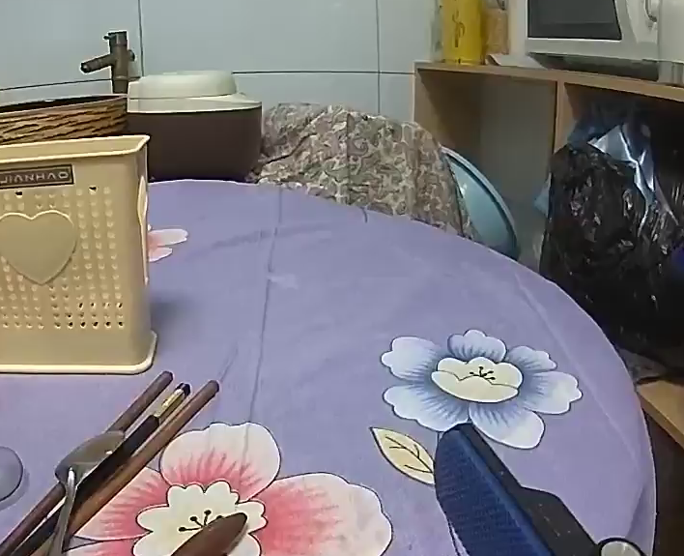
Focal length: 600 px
Input: Depth of the point at (213, 549) from the viewer?
Output: The depth of the point at (213, 549) is 9.4 inches.
Input: For this image, is the camera closer to the point at (263, 536) or not, when compared with the point at (422, 19)? Answer yes or no.
Output: yes
Input: Give the 3D distance separating the point at (588, 529) and the point at (107, 79).
Output: The 3D distance between the point at (588, 529) and the point at (107, 79) comes to 54.1 inches.
Input: How much distance separates the camera from the point at (483, 127)?
Output: The camera sees the point at (483, 127) at a depth of 60.4 inches.
Input: Depth reading at the point at (588, 529)?
Output: The range from the camera to the point at (588, 529) is 10.5 inches.
Input: Camera-to-point at (49, 345) range?
Output: The image puts the point at (49, 345) at a depth of 14.6 inches.
